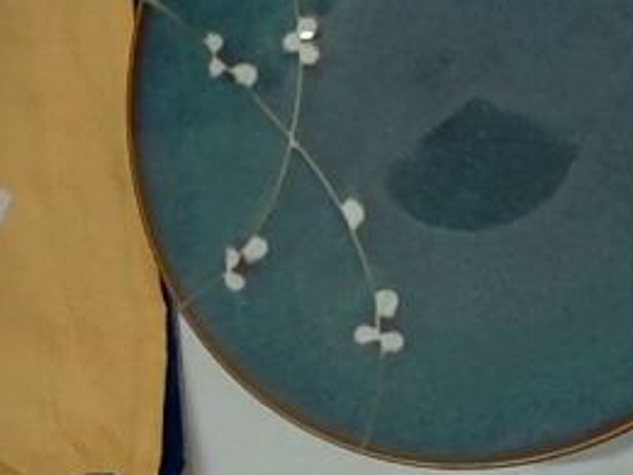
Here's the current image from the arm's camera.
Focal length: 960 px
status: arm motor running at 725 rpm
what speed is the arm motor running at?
the arm motor is running at 725 rpm.
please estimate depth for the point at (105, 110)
around 35.1 cm
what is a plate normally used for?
it's normally used for serving and eating food.
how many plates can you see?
just one
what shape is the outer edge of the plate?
curved, like part of a circle
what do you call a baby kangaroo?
a baby kangaroo is called a joey.
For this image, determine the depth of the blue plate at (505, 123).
around 27.3 cm
